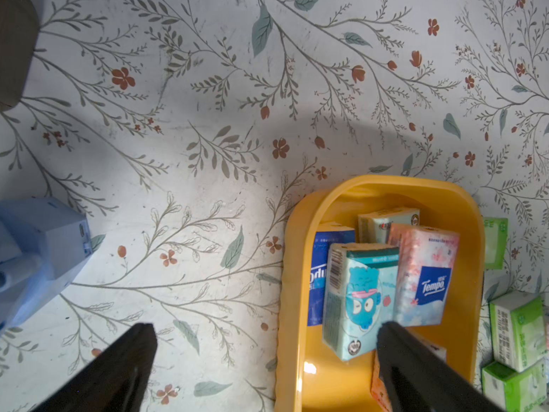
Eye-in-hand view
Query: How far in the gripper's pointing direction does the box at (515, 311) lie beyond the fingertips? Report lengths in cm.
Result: Approximately 12.6 centimeters.
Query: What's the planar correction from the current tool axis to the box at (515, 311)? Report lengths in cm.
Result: 29.1 centimeters to the right and 14.1 centimeters down.
